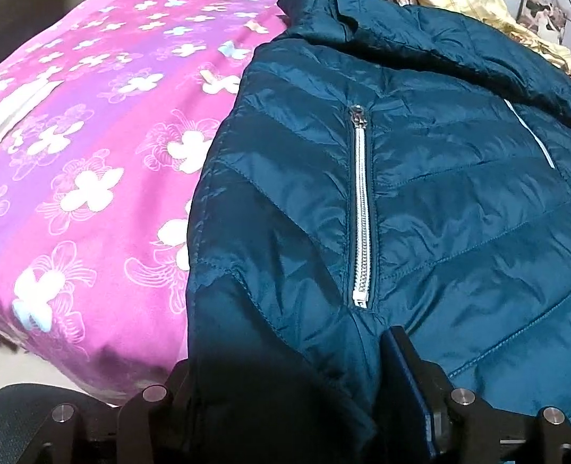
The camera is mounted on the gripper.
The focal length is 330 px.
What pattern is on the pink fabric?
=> The pink fabric has a pattern of white flowers.
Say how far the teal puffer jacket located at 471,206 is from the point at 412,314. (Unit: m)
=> around 0.077 meters
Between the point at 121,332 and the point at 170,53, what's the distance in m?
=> around 0.300 meters
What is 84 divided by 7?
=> It's 12.
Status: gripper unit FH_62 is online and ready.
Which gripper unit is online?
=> Gripper unit FH_62 is online.
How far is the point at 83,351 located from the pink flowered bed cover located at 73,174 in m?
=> around 0.114 meters
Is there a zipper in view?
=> Yes, there is a silver zipper in view.
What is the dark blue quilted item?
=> It is a puffer jacket.
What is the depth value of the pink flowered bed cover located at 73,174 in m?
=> around 0.176 meters
